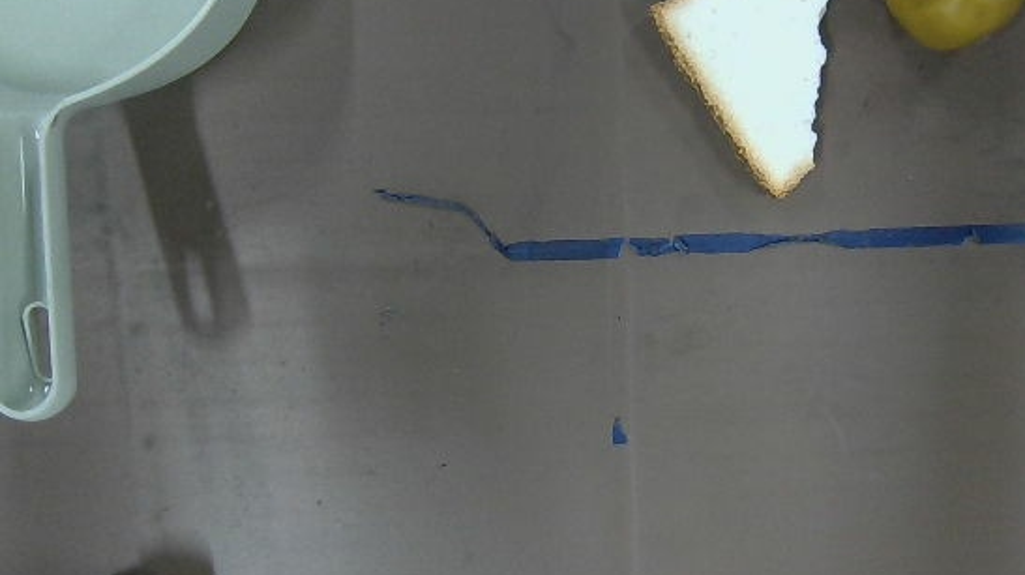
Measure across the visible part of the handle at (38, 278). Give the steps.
Real size ≈ 12.6 cm
Edges: (38, 115), (38, 418)
Apparent size = 418 − 115 = 303 px
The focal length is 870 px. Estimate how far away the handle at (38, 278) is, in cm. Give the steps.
Depth = focal length × real size ÷ apparent size = 870 × 12.6 ÷ 303 = 36.2 cm
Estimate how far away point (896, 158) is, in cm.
43.2
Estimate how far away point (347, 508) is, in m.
0.456
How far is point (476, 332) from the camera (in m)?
0.443
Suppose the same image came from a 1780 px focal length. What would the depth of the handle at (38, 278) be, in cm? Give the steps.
Depth = focal length × real size ÷ apparent size = 1780 × 12.6 ÷ 303 = 74.0 cm
